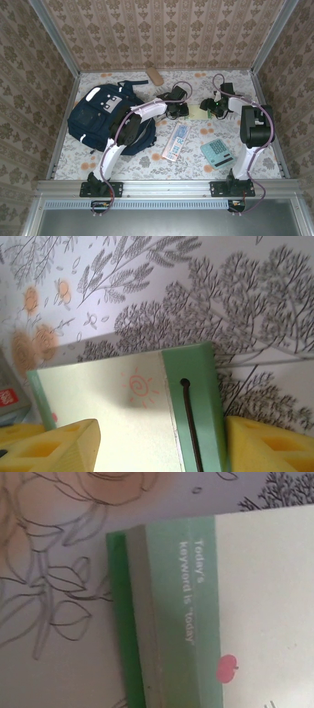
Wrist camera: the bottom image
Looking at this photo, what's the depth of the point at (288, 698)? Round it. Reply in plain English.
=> Close to 4 inches.
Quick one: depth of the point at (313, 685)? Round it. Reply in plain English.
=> 4 inches.
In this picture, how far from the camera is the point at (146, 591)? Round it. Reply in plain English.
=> Somewhere near 3 inches.
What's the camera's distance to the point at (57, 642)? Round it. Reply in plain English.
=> The camera is 3 inches from the point at (57, 642).
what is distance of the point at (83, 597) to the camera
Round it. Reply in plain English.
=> The point at (83, 597) sits about 3 inches away.
